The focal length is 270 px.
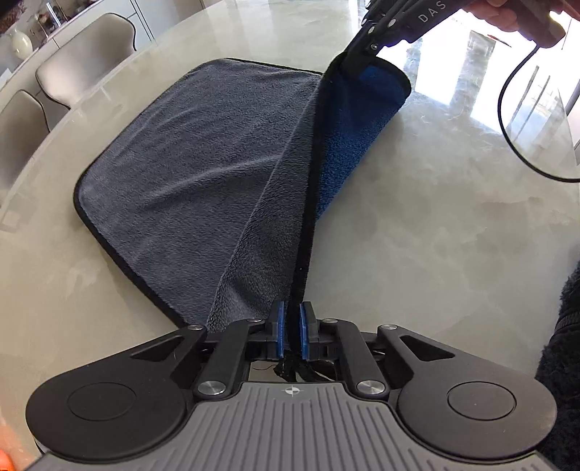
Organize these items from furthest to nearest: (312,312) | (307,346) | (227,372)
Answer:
(312,312)
(307,346)
(227,372)

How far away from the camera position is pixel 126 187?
0.699 ft

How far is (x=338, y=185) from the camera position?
17.8 cm

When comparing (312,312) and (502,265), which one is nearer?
(312,312)

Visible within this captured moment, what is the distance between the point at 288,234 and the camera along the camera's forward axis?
162 millimetres

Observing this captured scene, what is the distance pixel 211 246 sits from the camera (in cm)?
17.4

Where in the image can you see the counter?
[435, 224]

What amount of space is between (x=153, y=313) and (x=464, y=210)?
0.224 metres

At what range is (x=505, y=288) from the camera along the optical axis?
0.133m

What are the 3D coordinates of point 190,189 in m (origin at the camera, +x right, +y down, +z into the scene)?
(-0.078, -0.042, 0.199)

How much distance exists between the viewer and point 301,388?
0.059 m

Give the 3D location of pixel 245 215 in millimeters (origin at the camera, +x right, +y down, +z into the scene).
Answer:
(-30, -19, 180)

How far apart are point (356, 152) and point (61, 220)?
30.8cm

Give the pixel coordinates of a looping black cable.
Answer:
(507, 137)

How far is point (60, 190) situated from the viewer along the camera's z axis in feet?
0.804

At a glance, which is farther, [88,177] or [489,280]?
[88,177]

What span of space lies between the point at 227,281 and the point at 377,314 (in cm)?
8.8

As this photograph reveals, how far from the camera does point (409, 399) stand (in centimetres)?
5.1

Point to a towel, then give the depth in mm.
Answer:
(203, 151), 214 mm

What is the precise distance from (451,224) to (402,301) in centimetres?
6.5
